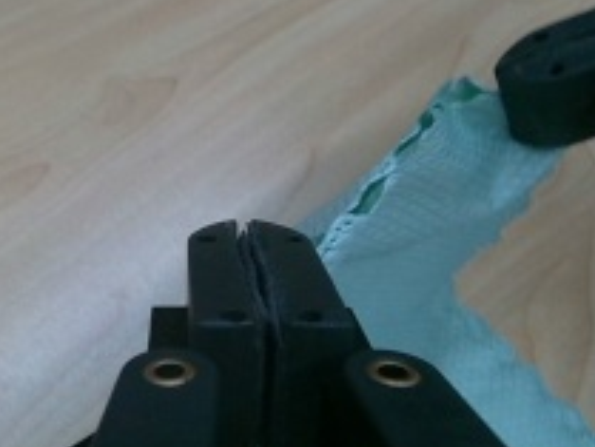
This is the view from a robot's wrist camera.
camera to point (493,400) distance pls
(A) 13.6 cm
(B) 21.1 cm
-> (B) 21.1 cm
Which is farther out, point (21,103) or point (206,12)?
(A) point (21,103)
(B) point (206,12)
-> (B) point (206,12)
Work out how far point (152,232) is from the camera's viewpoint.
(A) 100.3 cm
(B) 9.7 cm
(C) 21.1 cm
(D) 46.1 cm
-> (C) 21.1 cm
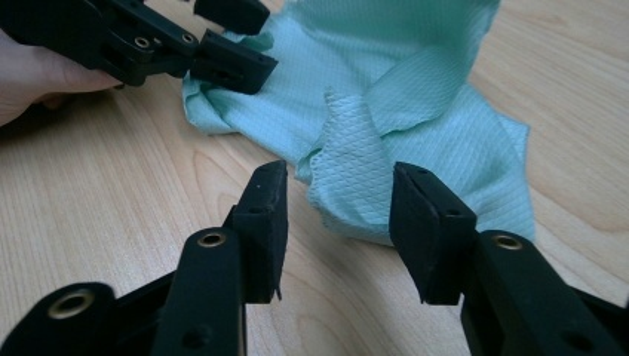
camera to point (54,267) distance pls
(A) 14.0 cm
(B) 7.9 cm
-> (A) 14.0 cm
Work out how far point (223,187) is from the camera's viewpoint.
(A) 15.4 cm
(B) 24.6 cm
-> (A) 15.4 cm
